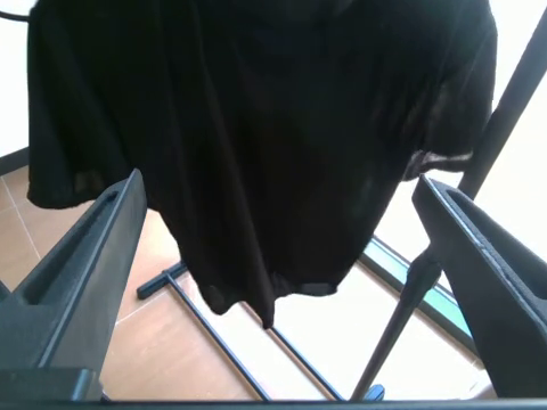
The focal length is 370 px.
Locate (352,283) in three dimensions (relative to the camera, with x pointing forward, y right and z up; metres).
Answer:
(1.305, 0.277, -0.275)

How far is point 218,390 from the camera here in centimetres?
107.1

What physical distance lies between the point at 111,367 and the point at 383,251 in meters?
1.00

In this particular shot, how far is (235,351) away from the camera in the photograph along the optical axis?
3.766ft

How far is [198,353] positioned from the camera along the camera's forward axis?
1.15 m

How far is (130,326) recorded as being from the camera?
1204mm

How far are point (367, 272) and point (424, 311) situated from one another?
0.22 m

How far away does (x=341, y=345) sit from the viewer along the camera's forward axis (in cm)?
115.4

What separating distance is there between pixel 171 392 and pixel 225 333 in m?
0.23

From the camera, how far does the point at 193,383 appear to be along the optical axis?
1.09m

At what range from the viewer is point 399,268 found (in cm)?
132.0

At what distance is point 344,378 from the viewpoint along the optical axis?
1088mm

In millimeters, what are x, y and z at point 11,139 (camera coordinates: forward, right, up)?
(1702, -1273, 319)

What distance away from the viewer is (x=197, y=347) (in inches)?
45.64

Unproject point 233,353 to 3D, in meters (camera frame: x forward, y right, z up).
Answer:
(1.135, -0.126, -0.464)
